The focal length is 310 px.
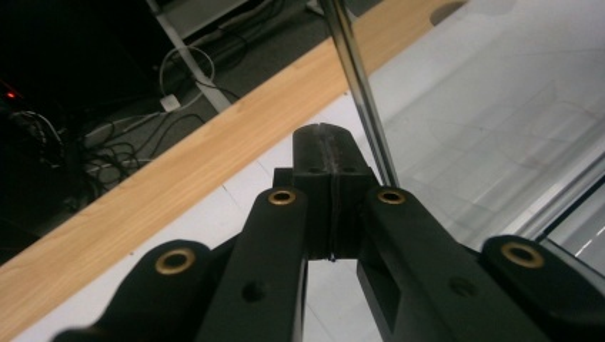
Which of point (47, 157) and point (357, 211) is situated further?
point (47, 157)

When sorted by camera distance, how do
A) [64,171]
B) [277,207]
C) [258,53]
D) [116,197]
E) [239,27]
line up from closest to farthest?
[277,207] < [116,197] < [64,171] < [258,53] < [239,27]

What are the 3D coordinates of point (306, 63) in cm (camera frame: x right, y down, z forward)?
(0.3, -11.2, 31.9)

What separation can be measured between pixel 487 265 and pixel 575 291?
0.043 ft

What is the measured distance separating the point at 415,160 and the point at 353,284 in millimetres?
88

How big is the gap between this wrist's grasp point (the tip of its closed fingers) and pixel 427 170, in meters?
0.111

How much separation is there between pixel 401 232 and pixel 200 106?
150.9cm

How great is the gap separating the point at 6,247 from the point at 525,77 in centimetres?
135.1

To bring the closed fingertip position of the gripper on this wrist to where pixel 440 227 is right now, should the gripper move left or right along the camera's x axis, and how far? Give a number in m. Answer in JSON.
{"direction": "right", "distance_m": 0.025}

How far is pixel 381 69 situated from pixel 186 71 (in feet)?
4.906

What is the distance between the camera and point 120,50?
123.1 centimetres

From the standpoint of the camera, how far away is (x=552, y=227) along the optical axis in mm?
154

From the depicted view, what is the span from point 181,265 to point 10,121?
66.59 inches

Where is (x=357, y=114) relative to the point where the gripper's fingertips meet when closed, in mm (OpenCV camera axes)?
(36, -38, 126)

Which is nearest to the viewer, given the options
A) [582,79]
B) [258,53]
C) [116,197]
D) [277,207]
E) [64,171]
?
[277,207]

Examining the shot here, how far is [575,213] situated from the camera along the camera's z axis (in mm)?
154

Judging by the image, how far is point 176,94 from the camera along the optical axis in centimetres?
155.4

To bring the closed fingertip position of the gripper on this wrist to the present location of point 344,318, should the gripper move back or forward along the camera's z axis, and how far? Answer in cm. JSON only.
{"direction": "forward", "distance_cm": 5.0}

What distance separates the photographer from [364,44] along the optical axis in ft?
1.019

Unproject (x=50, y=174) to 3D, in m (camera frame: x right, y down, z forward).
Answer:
(-0.955, 0.010, 1.161)

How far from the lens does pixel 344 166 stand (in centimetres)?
9.5

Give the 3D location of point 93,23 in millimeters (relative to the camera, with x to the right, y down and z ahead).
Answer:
(-777, -551, 1138)

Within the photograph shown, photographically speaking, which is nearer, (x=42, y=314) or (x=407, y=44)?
(x=42, y=314)

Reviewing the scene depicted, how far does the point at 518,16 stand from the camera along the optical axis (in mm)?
247

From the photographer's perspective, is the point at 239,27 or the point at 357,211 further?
the point at 239,27

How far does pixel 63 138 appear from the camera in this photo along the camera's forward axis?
1.409 metres

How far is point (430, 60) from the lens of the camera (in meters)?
0.246
